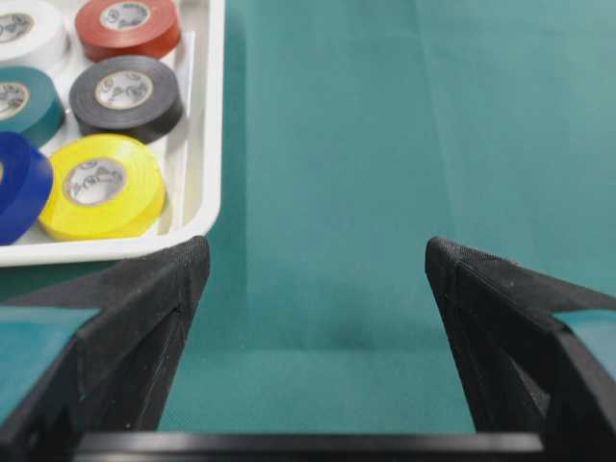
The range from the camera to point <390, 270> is 34.3 centimetres.
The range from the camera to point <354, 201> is 37.3 centimetres.
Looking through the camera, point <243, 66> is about 44.9 centimetres away.
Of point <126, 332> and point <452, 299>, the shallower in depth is point <126, 332>.
